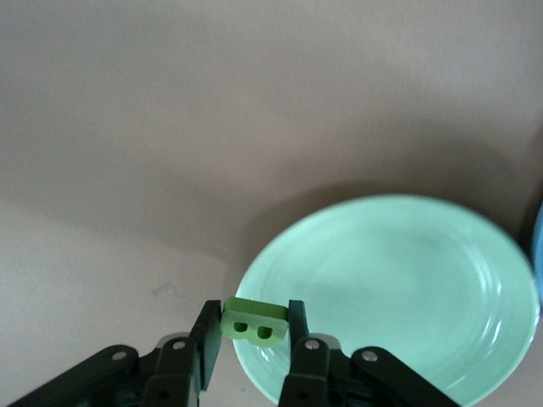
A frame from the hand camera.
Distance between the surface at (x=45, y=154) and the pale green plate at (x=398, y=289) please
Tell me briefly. About 252mm, straight-line.
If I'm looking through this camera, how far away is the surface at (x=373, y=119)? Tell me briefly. Close to 191mm.
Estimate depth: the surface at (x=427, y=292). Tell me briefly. Close to 228mm.
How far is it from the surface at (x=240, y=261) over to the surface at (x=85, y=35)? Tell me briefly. Close to 166mm.
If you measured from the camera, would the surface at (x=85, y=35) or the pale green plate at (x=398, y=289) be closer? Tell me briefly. That's the surface at (x=85, y=35).
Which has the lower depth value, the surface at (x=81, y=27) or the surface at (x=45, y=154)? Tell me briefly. The surface at (x=81, y=27) is nearer.
